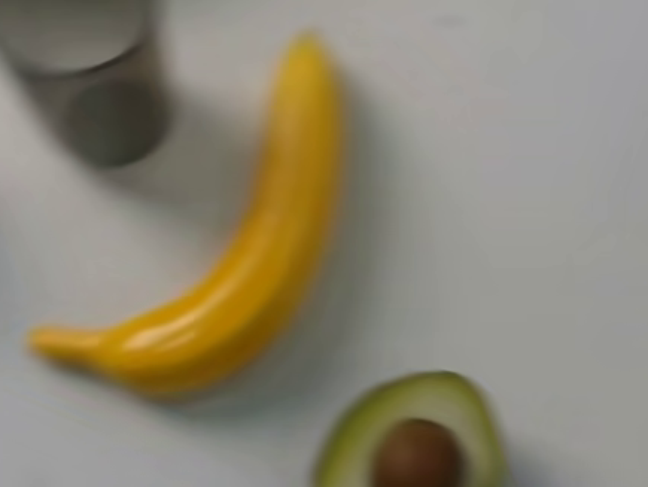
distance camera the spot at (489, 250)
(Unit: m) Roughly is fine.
0.41 metres or so.
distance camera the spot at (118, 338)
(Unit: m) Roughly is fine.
0.36 metres or so.
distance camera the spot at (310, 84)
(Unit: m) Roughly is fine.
0.40 metres or so.
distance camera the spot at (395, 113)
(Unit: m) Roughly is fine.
0.43 metres or so.
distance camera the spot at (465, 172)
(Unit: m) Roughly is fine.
0.43 metres or so.
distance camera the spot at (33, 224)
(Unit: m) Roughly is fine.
0.39 metres or so.
